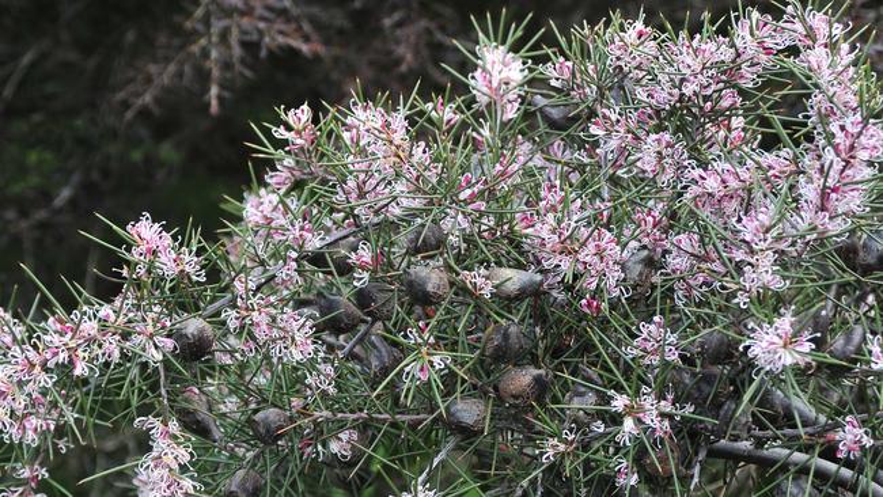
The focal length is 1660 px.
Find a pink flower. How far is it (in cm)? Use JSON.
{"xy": [779, 345], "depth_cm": 70.4}
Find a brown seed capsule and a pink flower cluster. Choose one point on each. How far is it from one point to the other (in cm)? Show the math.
Brown seed capsule: pixel (514, 283), depth ≈ 76.2 cm
Pink flower cluster: pixel (647, 414), depth ≈ 75.5 cm
Offset across the image ≈ 8.5 cm
Depth offset = 76.2 − 75.5 = 0.7 cm
Total distance = √(offset across the image² + depth offset²) = √(8.5² + 0.7²) = 8.5 cm
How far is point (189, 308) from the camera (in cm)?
83.5
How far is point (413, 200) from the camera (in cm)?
81.6
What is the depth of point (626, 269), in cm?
78.4
